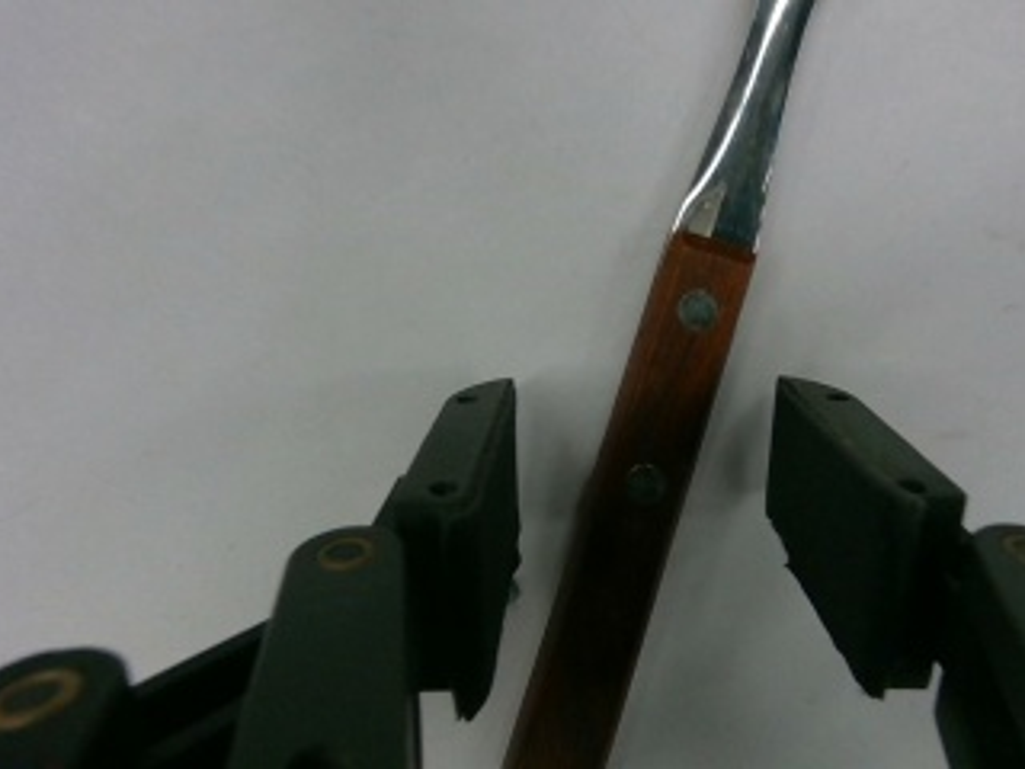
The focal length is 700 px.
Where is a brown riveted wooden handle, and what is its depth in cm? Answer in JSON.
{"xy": [671, 376], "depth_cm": 9.1}
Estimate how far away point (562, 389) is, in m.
0.114
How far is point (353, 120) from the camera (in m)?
0.108
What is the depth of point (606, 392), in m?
0.114
